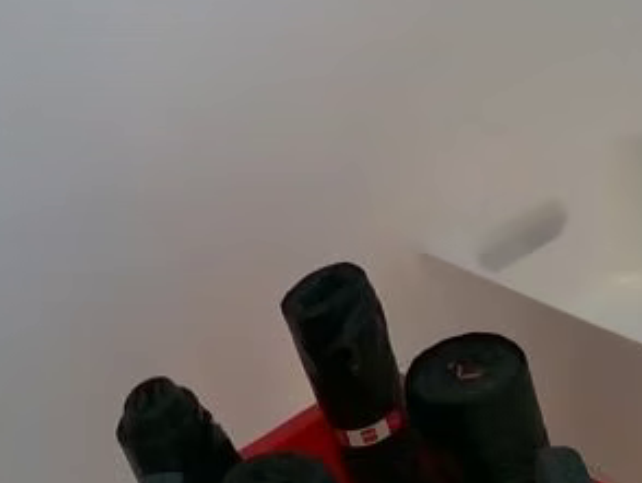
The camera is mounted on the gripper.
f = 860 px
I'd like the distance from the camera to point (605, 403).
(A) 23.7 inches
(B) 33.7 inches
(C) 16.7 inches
C
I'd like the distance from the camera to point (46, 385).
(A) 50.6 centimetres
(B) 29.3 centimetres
A
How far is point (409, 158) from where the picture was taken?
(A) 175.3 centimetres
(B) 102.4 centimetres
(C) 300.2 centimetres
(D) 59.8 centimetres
D
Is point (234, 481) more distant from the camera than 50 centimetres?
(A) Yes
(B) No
B
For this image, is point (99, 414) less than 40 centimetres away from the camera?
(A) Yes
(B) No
B
